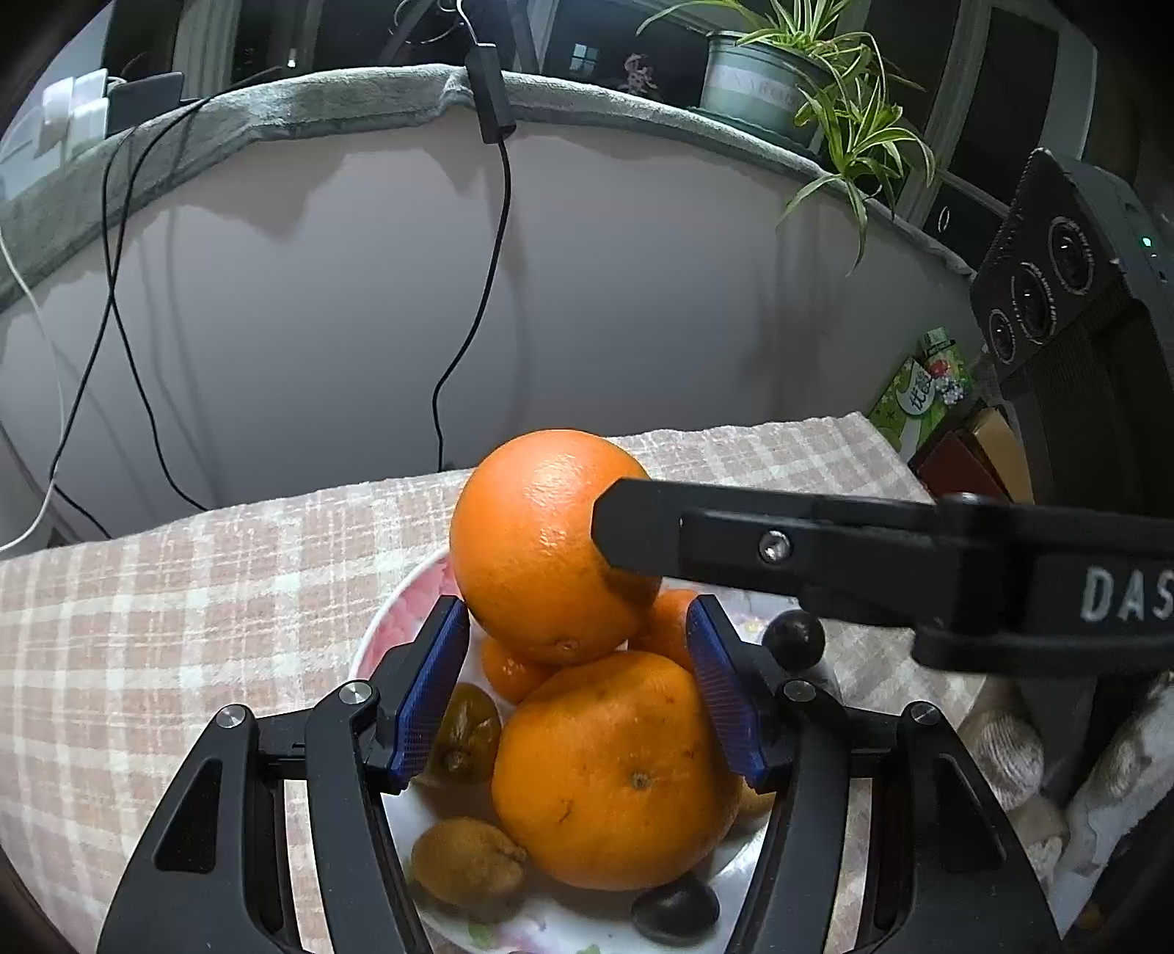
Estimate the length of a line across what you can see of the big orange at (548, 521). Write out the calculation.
True size ≈ 6.0 cm
Edges: (538, 431), (566, 664)
Apparent size = √((566 − 538)² + (664 − 431)²) = 235 px
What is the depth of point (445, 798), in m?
0.105
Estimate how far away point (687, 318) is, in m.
0.395
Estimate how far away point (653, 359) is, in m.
0.421
